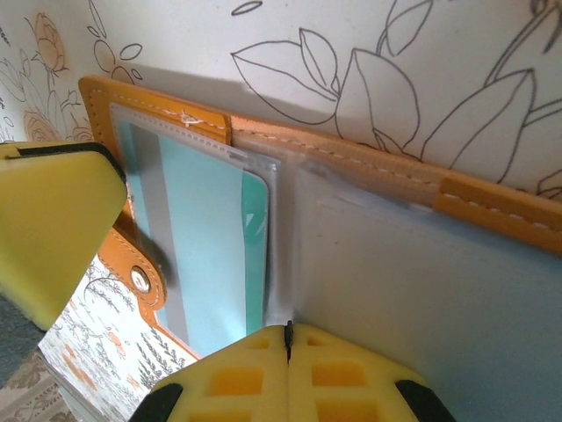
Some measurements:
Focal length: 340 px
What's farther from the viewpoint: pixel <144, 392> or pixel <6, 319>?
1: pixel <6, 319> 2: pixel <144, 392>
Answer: 2
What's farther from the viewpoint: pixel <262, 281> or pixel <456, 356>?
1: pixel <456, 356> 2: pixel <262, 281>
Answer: 2
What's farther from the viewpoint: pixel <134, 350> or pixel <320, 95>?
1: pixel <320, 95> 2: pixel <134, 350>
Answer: 2
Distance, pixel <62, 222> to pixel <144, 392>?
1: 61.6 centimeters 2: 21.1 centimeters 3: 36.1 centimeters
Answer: 2
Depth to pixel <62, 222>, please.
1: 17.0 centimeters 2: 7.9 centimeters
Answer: 2
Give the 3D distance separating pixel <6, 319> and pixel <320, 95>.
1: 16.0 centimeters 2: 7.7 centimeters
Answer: 2
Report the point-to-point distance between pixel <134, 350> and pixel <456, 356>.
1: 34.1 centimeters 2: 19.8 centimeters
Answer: 2
